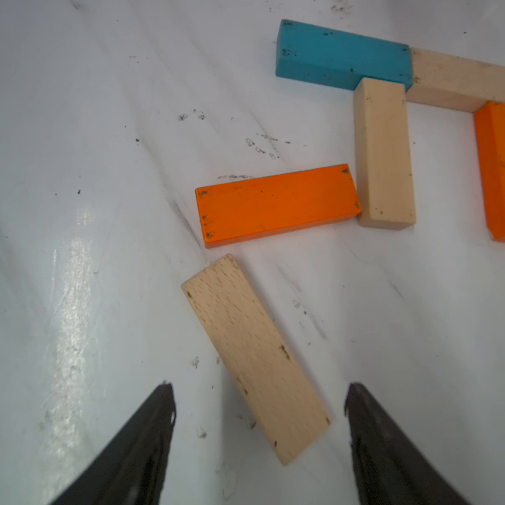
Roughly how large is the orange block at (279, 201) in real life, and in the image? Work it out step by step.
Physical size ≈ 8.8 cm
Edges: (200, 218), (354, 186)
Size in pixels = √((354 - 200)² + (218 - 186)²) = 157 px
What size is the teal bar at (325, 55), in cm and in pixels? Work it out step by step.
Physical size ≈ 9.1 cm
Edges: (277, 47), (411, 72)
Size in pixels = √((411 - 277)² + (72 - 47)²) = 136 px
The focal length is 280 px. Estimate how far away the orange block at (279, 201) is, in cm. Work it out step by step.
Depth = focal length · physical size / size in pixels = 280 · 8.8 / 157 = 15.7 cm
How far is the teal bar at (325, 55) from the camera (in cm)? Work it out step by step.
Depth = focal length · physical size / size in pixels = 280 · 9.1 / 136 = 18.7 cm
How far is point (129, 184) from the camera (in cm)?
15.6
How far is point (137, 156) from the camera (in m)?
0.160
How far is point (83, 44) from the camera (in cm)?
17.2
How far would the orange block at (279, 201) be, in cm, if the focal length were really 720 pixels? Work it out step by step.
Depth = focal length · physical size / size in pixels = 720 · 8.8 / 157 = 40.4 cm
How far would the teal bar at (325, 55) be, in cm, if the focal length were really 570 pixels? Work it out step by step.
Depth = focal length · physical size / size in pixels = 570 · 9.1 / 136 = 38.1 cm
